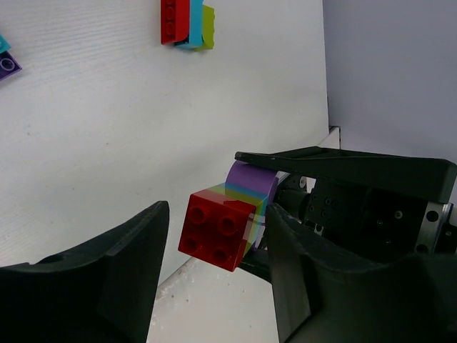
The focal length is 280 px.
Prompt: Judging sizes from this photo as if everything were the same distance away, would you underestimate or overestimate the size of the purple brick at column 11, row 69 relative to the lime green lego at column 208, row 11?
A. overestimate
B. underestimate
Response: A. overestimate

Prompt: Sorting the purple brick at column 11, row 69 and the lime green lego at column 208, row 11 by pixel row counted from the top, smallest first, which ends up first in the list: the lime green lego at column 208, row 11 or the purple brick at column 11, row 69?
A. the purple brick
B. the lime green lego
Response: B. the lime green lego

Prompt: Which sideways nudge to the purple brick at column 11, row 69 is the risky one with the lime green lego at column 208, row 11 nearby, right or left from the camera's view?
A. left
B. right
Response: B. right

Prompt: Turn this photo 90° to the right: does the purple brick at column 11, row 69 end up below or above the lime green lego at column 208, row 11?
A. below
B. above
Response: B. above

Prompt: If the photo were rotated 90 degrees clockwise, which would be further left: the purple brick at column 11, row 69 or the red lego at column 218, row 221?
A. the purple brick
B. the red lego
Response: B. the red lego

Prompt: Suppose a haze effect is added that grows stronger toward the top of the picture; which of the lime green lego at column 208, row 11 or the red lego at column 218, row 221 looks hazier?
A. the red lego
B. the lime green lego
Response: B. the lime green lego

